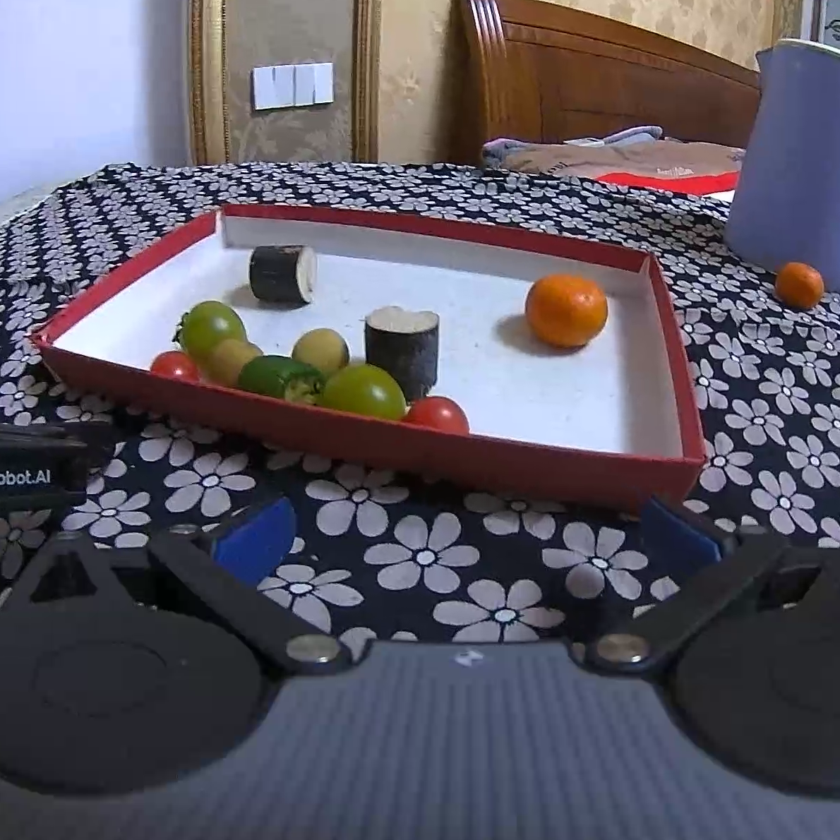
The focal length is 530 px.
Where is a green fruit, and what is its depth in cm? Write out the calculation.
Location: (363, 389)
Opposite edges: (326, 382), (404, 396)
Size in pixels = √((404 - 326)² + (396 - 382)²) = 79 px
Physical size ≈ 3.2 cm
Distance from the camera = focal length · physical size / size in pixels = 530 · 3.2 / 79 = 21.5 cm
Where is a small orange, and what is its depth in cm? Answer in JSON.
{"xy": [798, 284], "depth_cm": 36.2}
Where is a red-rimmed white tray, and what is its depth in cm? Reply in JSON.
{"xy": [598, 423], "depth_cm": 23.6}
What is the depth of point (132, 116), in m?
0.826
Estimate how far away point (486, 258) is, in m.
0.345
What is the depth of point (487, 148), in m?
1.150
